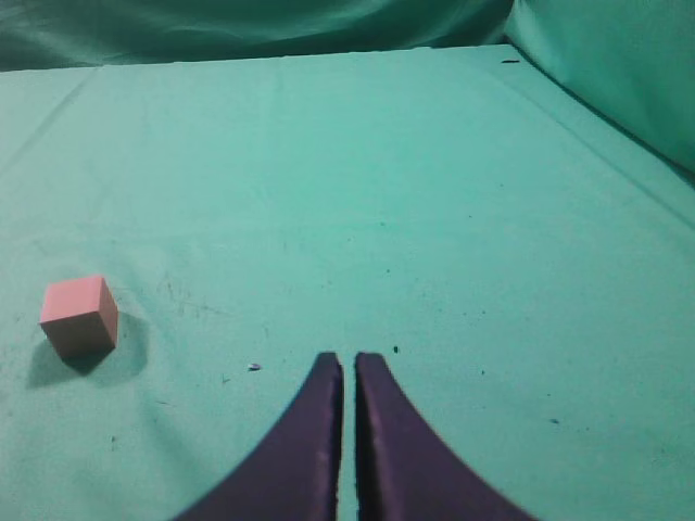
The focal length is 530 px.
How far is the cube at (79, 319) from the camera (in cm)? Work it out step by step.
True span: about 4.6 cm
Opposite edges: (73, 279), (85, 359)
Span in pixels = sqrt((85 - 73)^2 + (359 - 279)^2) = 81 px
Distance from the camera = focal length * true span / span in pixels = 530 * 4.6 / 81 = 30.1 cm
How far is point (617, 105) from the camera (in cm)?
48.1
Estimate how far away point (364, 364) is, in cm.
10.9
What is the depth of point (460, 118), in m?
0.505
